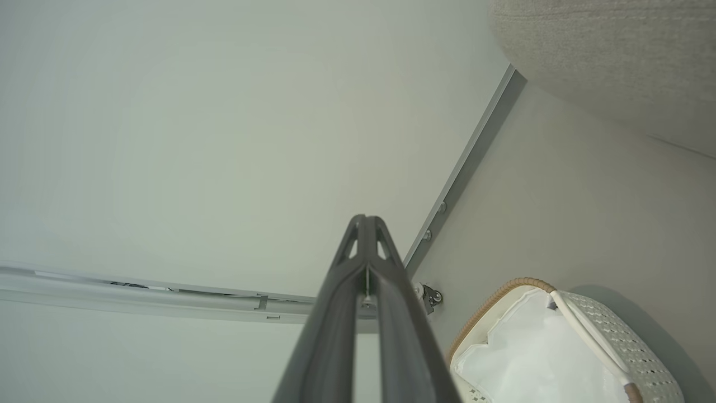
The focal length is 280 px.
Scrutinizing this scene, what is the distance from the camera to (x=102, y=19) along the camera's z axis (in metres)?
0.434

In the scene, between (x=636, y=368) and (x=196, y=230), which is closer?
(x=636, y=368)

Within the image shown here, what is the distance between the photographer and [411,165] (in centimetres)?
69.9

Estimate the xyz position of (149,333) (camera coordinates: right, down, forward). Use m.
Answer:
(-0.492, 0.312, 0.633)

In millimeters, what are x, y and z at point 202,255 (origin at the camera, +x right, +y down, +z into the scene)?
(-424, 147, 747)

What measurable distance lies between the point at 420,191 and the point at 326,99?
34.4cm

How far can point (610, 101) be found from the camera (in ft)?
0.765

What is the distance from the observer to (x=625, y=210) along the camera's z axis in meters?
0.404

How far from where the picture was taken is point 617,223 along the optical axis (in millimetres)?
412

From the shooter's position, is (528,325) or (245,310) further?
(245,310)

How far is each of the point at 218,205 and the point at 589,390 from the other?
2.504 ft

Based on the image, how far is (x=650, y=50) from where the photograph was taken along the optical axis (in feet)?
0.509

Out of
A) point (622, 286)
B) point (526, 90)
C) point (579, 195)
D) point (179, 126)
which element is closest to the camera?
point (622, 286)

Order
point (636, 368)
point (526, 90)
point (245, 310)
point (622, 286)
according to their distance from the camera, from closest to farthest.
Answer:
point (636, 368) < point (622, 286) < point (526, 90) < point (245, 310)

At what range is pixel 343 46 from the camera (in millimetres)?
533

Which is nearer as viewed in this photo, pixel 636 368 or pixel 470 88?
pixel 636 368

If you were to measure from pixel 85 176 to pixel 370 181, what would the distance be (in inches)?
25.06

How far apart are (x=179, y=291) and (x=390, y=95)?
0.778 m

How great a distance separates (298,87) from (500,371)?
2.144ft

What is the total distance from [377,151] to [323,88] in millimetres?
190

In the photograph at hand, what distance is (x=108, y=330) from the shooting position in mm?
606

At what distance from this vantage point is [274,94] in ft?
1.849

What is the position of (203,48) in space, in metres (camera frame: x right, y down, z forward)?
(-0.281, -0.281, 0.493)
